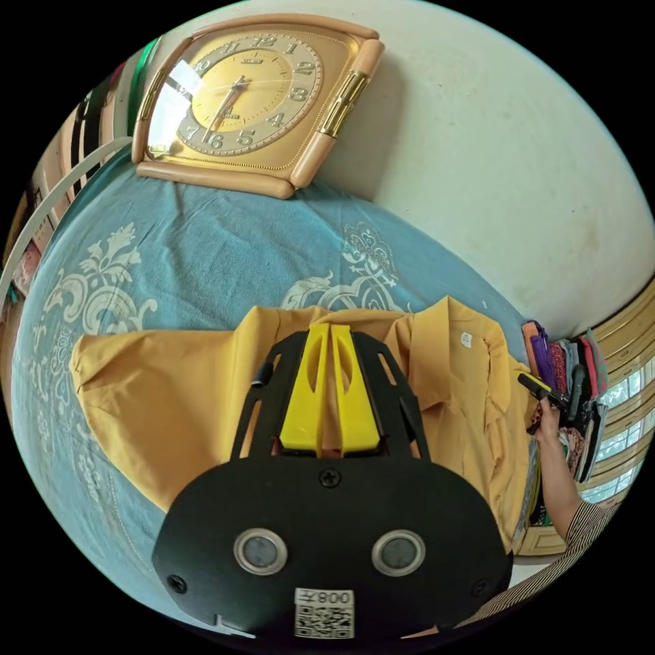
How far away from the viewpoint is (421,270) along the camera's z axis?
1.127 ft

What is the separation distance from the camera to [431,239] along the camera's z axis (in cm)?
42.0

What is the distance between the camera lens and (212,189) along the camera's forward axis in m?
0.230

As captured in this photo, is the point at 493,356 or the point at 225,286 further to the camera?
the point at 493,356

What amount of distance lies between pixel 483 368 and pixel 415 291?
8.45 inches

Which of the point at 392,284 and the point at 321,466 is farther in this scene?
the point at 392,284

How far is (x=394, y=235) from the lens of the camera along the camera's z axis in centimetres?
35.3

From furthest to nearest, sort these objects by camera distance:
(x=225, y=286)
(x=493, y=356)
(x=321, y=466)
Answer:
(x=493, y=356) > (x=225, y=286) > (x=321, y=466)

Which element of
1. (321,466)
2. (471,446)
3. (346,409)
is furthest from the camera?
(471,446)

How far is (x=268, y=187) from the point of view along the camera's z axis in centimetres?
24.4

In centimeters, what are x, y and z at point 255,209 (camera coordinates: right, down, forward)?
(-11.2, -18.8, 24.4)

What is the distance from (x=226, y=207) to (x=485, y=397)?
0.558m

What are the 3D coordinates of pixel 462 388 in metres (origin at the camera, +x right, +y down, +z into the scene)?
(0.223, 0.092, 0.267)

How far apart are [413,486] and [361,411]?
3.4 cm

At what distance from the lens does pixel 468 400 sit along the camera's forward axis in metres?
0.266

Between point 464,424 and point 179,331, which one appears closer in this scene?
point 179,331

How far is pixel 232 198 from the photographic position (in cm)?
23.6

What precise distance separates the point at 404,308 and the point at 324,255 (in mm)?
144

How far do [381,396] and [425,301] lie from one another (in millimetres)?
287

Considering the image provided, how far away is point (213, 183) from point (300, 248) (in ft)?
0.664

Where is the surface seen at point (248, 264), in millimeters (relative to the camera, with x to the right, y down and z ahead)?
(-97, -83, 211)

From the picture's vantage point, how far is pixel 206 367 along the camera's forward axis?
0.156m

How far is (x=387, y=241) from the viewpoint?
335 millimetres
